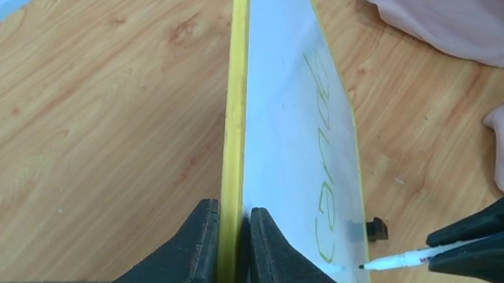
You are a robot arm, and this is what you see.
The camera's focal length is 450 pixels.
Prompt: If I wanted my jaws lined up with the white marker seen at (422, 255), how far would I slide sideways (inches)?
Response: 4.7 inches to the right.

Prompt: How far is the white marker seen at (422, 255) beyond where the jaws currently end, along the gripper axis (inches)?
Response: Approximately 2.2 inches.

